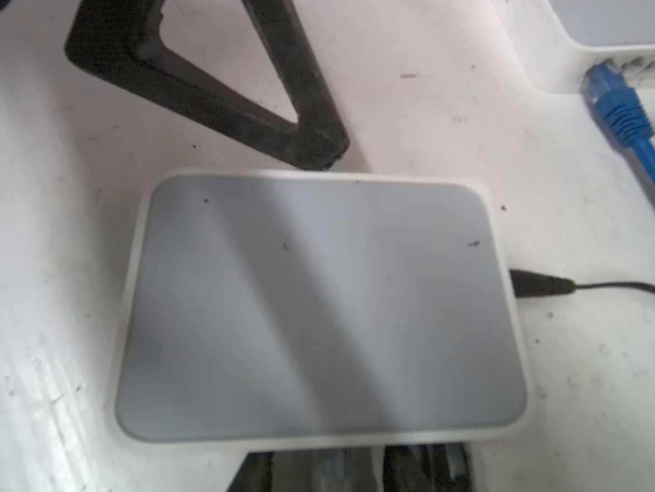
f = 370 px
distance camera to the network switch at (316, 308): 9.5 cm
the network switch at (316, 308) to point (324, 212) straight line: 2.6 cm
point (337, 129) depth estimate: 10.4 cm
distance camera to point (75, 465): 9.5 cm
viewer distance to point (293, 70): 9.6 cm
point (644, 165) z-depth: 14.6 cm
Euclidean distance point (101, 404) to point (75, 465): 1.4 cm
